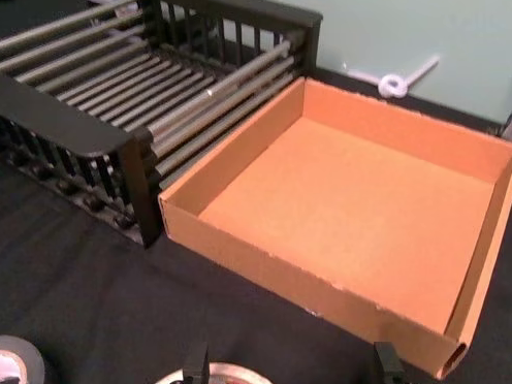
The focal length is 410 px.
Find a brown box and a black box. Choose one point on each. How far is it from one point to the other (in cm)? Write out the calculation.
Brown box: at (254, 253), depth ≈ 24.2 cm
Black box: at (36, 103), depth ≈ 24.9 cm
Offset across the image ≈ 16.3 cm
Depth offset = 24.9 − 24.2 = 0.7 cm
Straight-line distance = √(offset across the image² + depth offset²) = √(16.3² + 0.7²) = 16.3 cm
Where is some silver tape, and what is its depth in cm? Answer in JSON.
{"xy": [21, 361], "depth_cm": 19.9}
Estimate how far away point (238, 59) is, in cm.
41.9
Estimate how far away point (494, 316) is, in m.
0.251
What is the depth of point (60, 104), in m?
0.248
